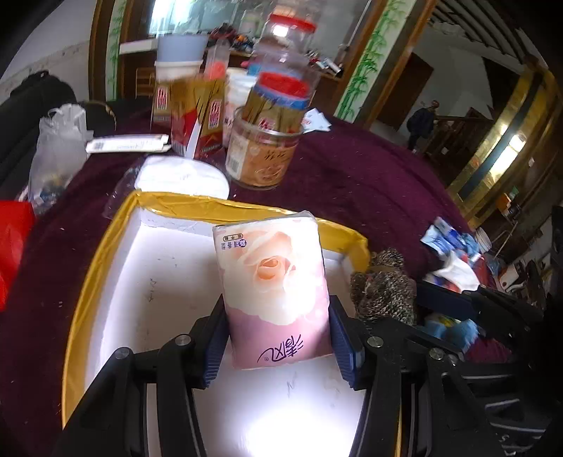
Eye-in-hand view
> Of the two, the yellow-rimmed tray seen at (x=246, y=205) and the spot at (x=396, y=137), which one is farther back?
the spot at (x=396, y=137)
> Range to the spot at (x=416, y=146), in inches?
106.8 in
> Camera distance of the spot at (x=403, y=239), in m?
0.298 m
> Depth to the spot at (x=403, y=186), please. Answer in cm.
42.4 cm
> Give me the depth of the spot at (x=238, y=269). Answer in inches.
3.8 in
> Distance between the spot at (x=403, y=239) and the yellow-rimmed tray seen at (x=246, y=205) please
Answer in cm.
25.3 cm
